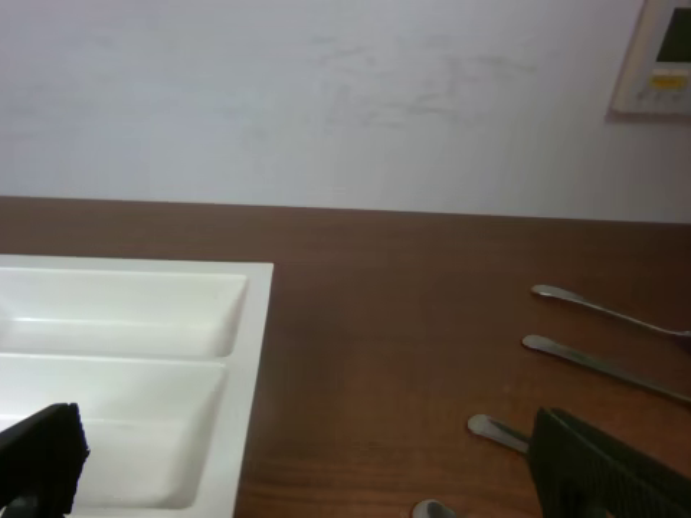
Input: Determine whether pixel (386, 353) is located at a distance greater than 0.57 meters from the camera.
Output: no
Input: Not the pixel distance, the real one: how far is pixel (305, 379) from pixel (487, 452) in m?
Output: It's about 0.130 meters.
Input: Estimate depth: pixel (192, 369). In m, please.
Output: About 0.278 meters.
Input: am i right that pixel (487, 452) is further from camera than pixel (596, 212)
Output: no
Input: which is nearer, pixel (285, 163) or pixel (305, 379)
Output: Pixel (305, 379) is the nearer one.
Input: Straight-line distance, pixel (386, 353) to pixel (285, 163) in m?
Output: About 0.312 meters apart.
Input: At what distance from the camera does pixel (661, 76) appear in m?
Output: Estimated at 0.568 meters.
